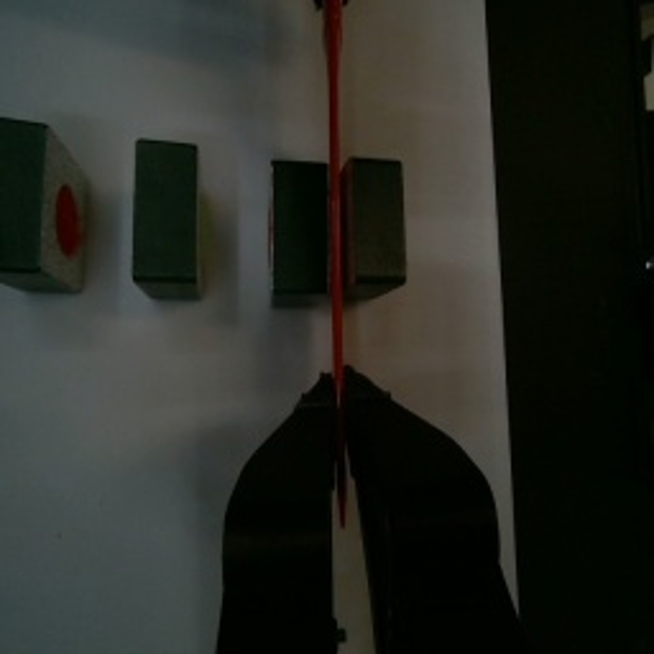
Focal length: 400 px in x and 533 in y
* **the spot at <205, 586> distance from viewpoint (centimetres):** 15.8
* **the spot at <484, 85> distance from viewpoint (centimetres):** 19.9
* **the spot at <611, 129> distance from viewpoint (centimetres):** 21.2
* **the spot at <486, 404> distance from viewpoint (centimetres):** 18.5
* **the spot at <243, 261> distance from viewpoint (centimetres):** 17.1
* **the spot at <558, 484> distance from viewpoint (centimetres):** 18.9
